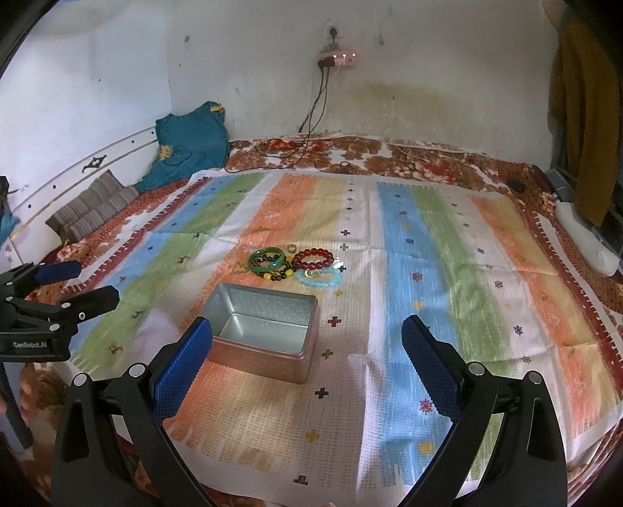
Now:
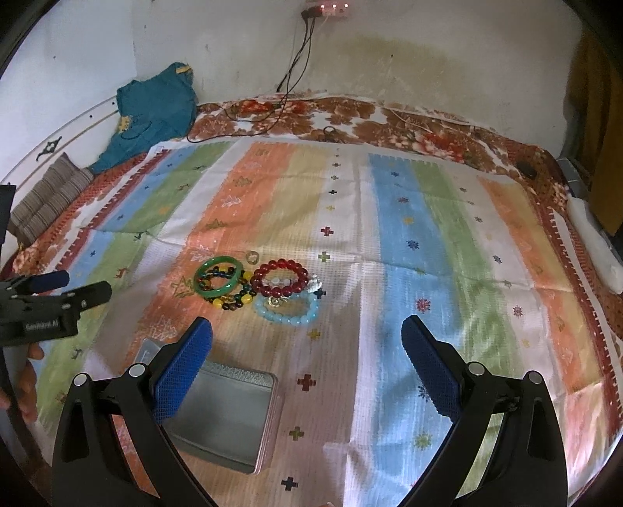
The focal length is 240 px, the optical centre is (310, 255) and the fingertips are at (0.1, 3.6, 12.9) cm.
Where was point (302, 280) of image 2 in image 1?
[329, 259]
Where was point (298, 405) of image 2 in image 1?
[328, 335]
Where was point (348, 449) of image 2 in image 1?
[366, 360]
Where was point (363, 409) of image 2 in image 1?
[376, 336]
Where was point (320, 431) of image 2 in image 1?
[345, 350]
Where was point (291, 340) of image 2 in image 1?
[322, 297]
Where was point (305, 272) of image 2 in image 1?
[331, 254]
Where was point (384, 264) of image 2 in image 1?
[387, 251]
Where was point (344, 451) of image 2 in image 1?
[364, 362]
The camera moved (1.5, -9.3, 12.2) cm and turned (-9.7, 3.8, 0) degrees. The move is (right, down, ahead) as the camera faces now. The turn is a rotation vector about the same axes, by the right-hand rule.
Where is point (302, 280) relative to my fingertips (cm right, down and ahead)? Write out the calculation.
Same point in image 1: (329, 259)
Lens distortion: small
Without the rotation = (329, 259) rotated by (9.7, -3.8, 0) degrees = (313, 218)
Parallax in y = 218 - 280 = -62 px
Pixels from centre = 218 - 255 = -37 px
Depth = (focal length * move down - pixels from centre * move ahead) / parallax = (240 * (-9.3) - (-37) * 12.2) / (-62) = (-2232 - (-451.4)) / (-62) = -1780.6 / (-62) = 28.7 cm
Right of the camera = (x - centre x) * depth / focal length = (302 - 310) * 28.7 / 240 = -1.0 cm
Down from the camera = (y - centre y) * depth / focal length = (280 - 255) * 28.7 / 240 = 3.0 cm
Offset = (right, down, depth) - fingertips = (-1.0, 3.0, 28.7) - (0.1, 3.6, 12.9) = (-1.1, -0.6, 15.8) cm
Would closing now pinch that exact spot? no
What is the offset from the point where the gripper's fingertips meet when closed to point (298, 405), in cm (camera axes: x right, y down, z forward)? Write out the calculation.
Same point in image 1: (328, 335)
Lens distortion: too large to triangulate
Depth by eye: about 20.4 cm
Right of the camera: about -1.2 cm
Down from the camera: about 14.8 cm
Offset = (right, down, depth) - fingertips = (-1.2, 14.8, 20.4) - (0.1, 3.6, 12.9) = (-1.3, 11.2, 7.5) cm
Would closing now pinch that exact spot? no
